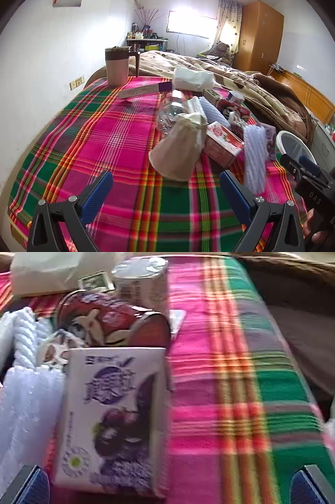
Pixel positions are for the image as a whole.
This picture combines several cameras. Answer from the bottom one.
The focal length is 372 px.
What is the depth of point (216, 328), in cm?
32.3
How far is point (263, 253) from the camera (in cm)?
59.6
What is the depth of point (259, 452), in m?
0.205
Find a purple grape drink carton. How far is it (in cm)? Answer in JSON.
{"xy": [115, 422], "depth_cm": 16.8}
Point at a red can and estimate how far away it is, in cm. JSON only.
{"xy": [115, 326], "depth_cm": 24.8}
